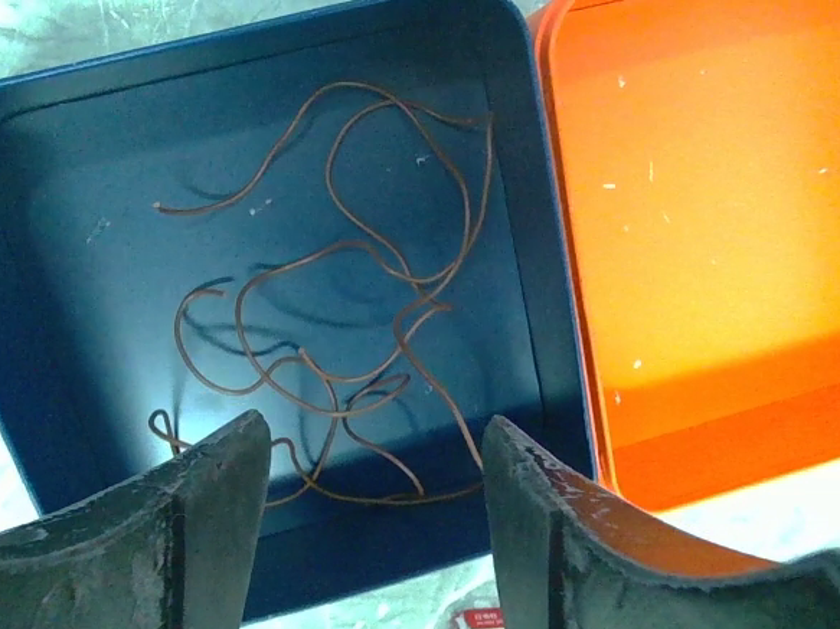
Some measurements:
**Question:** Would you need to slide right to line up with the orange bin at (781,130)? True or false?
**Answer:** true

**Question:** How far does the hand need to go straight ahead to be even with the orange bin at (781,130) (cm)?
**Answer:** The forward offset of the orange bin at (781,130) from the gripper's fingertips along the approach axis is 15 centimetres.

**Question:** how far ahead of the gripper tips is the dark blue bin at (39,157) along its axis
[cm]
**Answer:** The approach depth from the fingertips to the dark blue bin at (39,157) is about 11 centimetres.

**Question:** What is the lateral distance, with direction, from the gripper tips to the dark blue bin at (39,157) (cm)?
**Answer:** Lining my fingers up with the dark blue bin at (39,157) takes a sideways move of 12 centimetres to the left.

